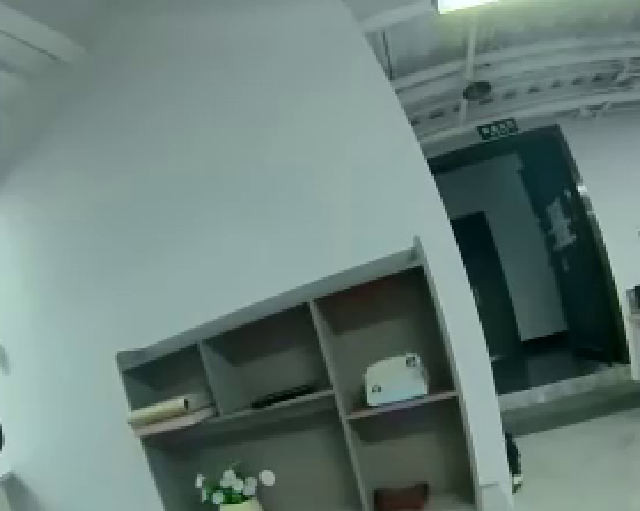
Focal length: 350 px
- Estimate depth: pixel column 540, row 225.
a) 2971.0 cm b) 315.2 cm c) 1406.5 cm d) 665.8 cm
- b
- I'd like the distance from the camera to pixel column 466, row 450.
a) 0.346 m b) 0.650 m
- b
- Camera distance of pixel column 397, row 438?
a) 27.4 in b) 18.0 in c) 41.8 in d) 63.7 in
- a
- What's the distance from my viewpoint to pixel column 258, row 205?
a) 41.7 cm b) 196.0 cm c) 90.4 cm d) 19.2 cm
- c
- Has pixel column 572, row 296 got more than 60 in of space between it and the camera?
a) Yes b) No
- a
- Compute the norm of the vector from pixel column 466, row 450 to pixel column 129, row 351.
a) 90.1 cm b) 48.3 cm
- a
